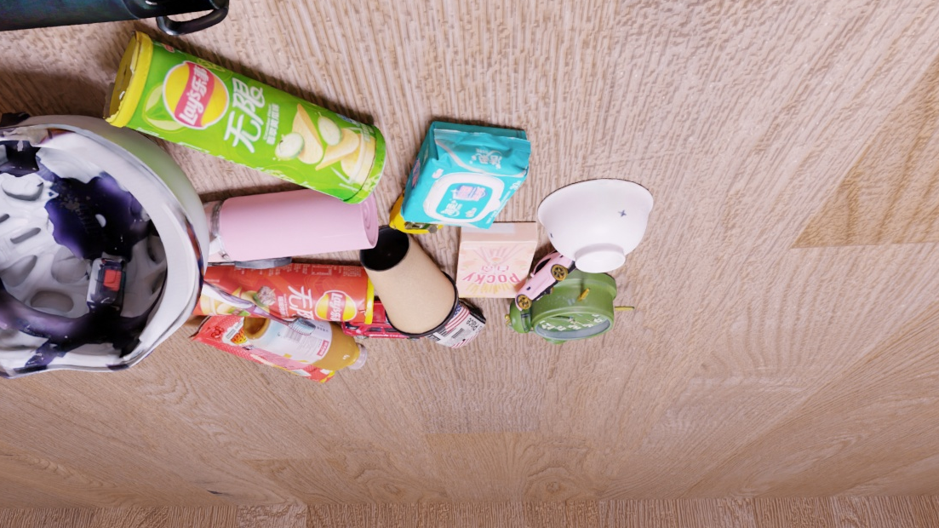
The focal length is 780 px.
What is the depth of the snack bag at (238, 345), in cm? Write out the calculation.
Opposite edges: (200, 325), (335, 373)
True size across the line of sight ≈ 20.1 cm
Size in pixels = sqrt((335 - 200)^2 + (373 - 325)^2) = 143 px
Depth = focal length * true size / size in pixels = 780 * 20.1 / 143 = 109.6 cm
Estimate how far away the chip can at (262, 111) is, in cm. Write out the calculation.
Opposite edges: (116, 74), (379, 180)
True size across the line of sight ≈ 22.8 cm
Size in pixels = sqrt((379 - 116)^2 + (180 - 74)^2) = 284 px
Depth = focal length * true size / size in pixels = 780 * 22.8 / 284 = 62.6 cm
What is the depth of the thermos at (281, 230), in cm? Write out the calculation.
Opposite edges: (210, 231), (377, 214)
True size across the line of sight ≈ 16.7 cm
Size in pixels = sqrt((377 - 210)^2 + (231 - 214)^2) = 168 px
Depth = focal length * true size / size in pixels = 780 * 16.7 / 168 = 77.5 cm
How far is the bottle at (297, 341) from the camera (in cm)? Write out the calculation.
Opposite edges: (243, 324), (366, 355)
True size across the line of sight ≈ 16.9 cm
Size in pixels = sqrt((366 - 243)^2 + (355 - 324)^2) = 127 px
Depth = focal length * true size / size in pixels = 780 * 16.9 / 127 = 103.8 cm
